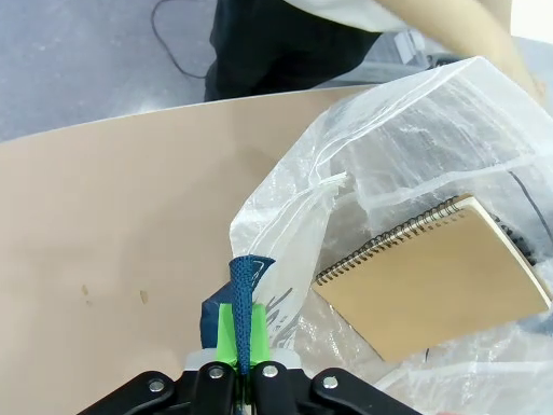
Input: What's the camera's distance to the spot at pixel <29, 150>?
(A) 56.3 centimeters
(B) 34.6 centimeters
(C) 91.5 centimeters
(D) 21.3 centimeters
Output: (B) 34.6 centimeters
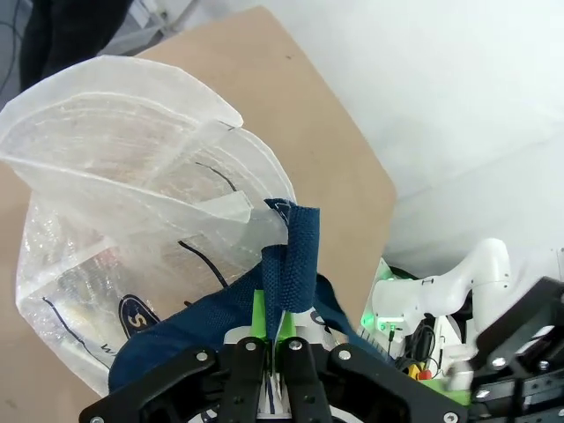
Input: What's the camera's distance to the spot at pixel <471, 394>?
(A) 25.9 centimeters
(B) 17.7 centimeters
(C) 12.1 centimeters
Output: (C) 12.1 centimeters
